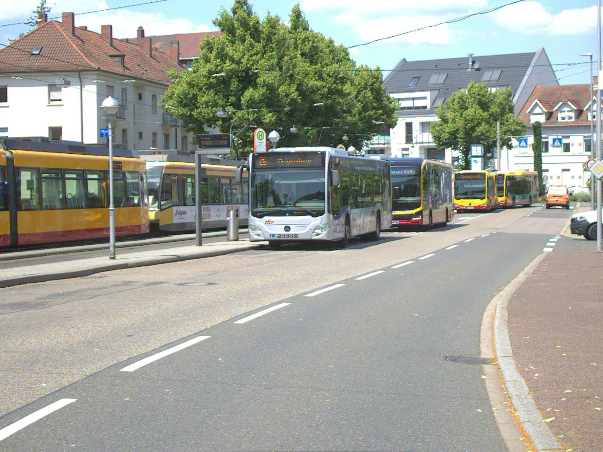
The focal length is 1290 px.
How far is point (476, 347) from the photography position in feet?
45.4

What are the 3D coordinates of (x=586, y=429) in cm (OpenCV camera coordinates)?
(193, 137, 874)

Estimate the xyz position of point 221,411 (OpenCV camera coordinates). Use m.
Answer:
(-0.59, 1.36, 9.52)

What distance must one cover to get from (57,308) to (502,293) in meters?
7.71

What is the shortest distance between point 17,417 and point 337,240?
28.9 meters

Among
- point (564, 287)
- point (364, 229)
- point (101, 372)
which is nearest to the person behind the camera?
point (101, 372)

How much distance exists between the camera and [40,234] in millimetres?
37607

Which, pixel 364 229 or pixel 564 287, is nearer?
pixel 564 287

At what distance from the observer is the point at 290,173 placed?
38.0 meters

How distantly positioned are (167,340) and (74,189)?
26742mm

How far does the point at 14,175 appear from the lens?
36187 mm

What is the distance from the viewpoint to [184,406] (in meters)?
9.65

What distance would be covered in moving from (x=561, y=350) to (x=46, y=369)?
5.28 metres

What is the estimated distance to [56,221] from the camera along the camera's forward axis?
38.8m

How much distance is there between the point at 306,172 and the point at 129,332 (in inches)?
919

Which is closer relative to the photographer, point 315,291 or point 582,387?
point 582,387

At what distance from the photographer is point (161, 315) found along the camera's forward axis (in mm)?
16886

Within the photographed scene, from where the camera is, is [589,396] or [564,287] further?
[564,287]

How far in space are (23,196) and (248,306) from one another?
19.8 metres

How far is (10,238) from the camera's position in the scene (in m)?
35.8

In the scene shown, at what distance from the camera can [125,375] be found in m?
11.2

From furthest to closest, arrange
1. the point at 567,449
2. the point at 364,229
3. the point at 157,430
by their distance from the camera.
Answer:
the point at 364,229 → the point at 157,430 → the point at 567,449

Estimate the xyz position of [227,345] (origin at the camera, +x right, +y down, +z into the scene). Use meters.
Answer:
(-0.78, 1.25, 13.63)
